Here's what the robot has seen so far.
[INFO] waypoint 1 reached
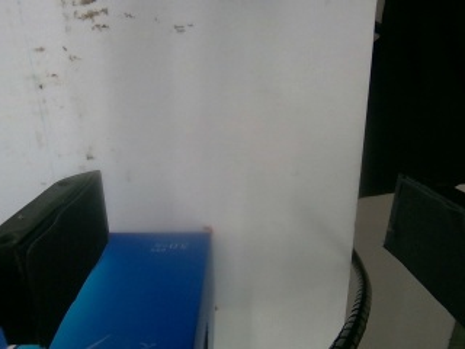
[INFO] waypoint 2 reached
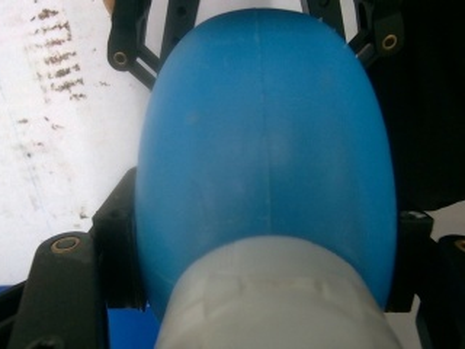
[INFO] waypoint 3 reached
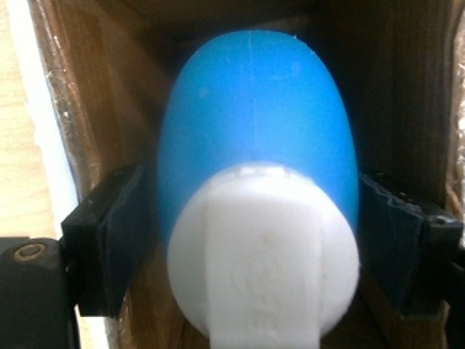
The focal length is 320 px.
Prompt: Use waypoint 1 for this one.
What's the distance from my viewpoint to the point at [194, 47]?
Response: Depth: 27.1 cm.

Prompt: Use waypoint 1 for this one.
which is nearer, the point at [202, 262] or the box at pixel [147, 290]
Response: That would be the box at pixel [147, 290].

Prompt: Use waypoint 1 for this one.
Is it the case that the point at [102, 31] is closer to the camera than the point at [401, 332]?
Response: Yep

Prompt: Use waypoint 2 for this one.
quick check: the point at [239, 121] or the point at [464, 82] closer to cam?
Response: That's the point at [239, 121].

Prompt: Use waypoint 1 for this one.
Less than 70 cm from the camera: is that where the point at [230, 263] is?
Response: Yep

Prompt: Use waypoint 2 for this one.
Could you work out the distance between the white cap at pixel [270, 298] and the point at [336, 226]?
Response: Around 2.5 cm, point to point.

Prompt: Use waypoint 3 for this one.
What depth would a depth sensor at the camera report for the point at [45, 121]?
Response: 25.1 cm, roughly.

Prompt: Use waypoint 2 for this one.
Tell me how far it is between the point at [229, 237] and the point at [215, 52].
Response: Approximately 4.3 cm.

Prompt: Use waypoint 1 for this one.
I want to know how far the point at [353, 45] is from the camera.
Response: Depth: 27.4 cm.

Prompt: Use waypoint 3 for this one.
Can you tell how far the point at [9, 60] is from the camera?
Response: It's 25.1 cm away.

